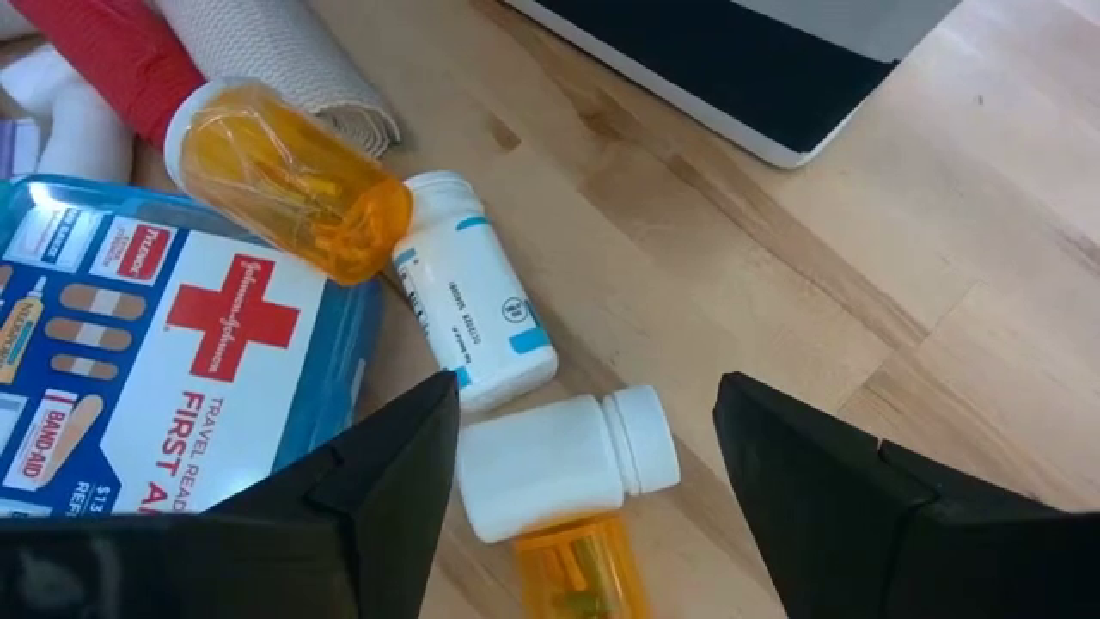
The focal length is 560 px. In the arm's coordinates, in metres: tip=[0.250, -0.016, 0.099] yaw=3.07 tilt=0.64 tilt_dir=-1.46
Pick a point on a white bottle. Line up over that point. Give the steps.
White bottle: at (550, 468)
Where the gripper would land: (612, 429)
Gap right in the image ≈ -0.021 m
Gap up in the image ≈ -0.013 m
Image right, in the arm's axes = (cos(yaw), sin(yaw)) = (cos(3.07), sin(3.07)) = (-0.997, 0.072)
Image up, in the arm's axes = (-sin(yaw), cos(yaw)) = (-0.072, -0.997)
Move = gap right * image right + gap up * image up = -0.021 * (-0.997, 0.072) + (-0.013) * (-0.072, -0.997) = (0.022, 0.011) m
New position = tip + move = (0.250, -0.016) + (0.022, 0.011) = (0.272, -0.005) m
Distance to move = sqrt(0.022^2 + 0.011^2) = 0.025 m
Already lined up (within 0.02 m)? 0.025 >= 0.02, so no
